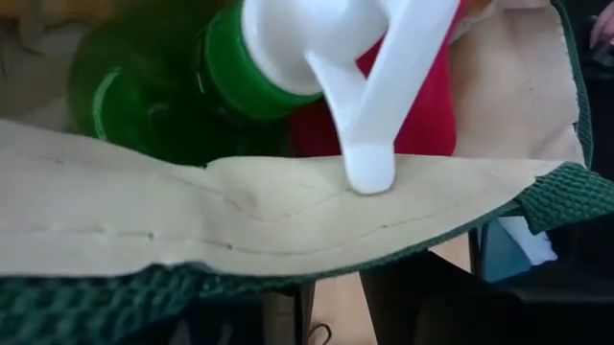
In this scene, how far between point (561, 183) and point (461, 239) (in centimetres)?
27.2

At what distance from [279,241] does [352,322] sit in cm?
19.5

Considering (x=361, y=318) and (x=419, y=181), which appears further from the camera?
(x=361, y=318)

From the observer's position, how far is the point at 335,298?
0.731 ft

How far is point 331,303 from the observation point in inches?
8.67

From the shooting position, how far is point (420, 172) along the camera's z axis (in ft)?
0.279

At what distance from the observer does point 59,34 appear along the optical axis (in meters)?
0.141

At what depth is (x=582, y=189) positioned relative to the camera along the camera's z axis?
0.084 m

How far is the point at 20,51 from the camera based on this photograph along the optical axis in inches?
5.33

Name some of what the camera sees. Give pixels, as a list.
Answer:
- green spray bottle [221,66]
- red glove [421,125]

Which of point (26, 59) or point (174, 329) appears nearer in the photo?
point (174, 329)

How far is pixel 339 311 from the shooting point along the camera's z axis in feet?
0.733

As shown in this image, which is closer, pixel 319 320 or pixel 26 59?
pixel 26 59

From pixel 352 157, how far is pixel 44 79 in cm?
15.1

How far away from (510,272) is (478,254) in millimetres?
66

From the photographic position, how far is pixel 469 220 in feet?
0.252

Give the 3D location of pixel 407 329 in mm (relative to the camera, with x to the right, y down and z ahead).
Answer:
(20, 32, 64)

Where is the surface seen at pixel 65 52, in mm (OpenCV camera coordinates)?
(-113, -57, 142)
